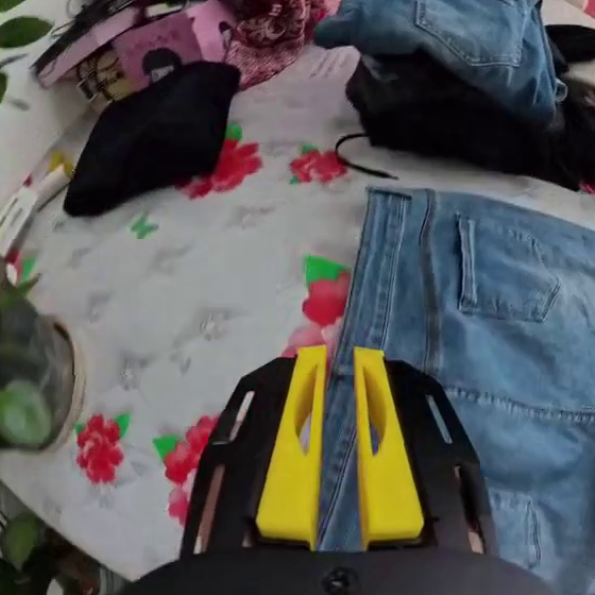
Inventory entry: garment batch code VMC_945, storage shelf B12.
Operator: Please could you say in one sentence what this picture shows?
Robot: The picture shows a gripper above a floral-patterned surface with denim clothing and other fabric items on it.
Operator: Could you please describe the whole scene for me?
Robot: A gripper with yellow fingertips is held over a pale surface covered with a red floral pattern, with blue denim laid out beneath and beside it. More folded denim and black fabric are piled at the back, along with a dark cloth item and some pink items. A glass container and green leaves are visible along the left side.
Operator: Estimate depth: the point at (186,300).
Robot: 34.7 centimeters
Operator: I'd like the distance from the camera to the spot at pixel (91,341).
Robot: 35.2 centimeters
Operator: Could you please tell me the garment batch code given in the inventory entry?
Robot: The garment batch code is VMC_945.
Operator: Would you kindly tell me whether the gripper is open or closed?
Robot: Slightly open
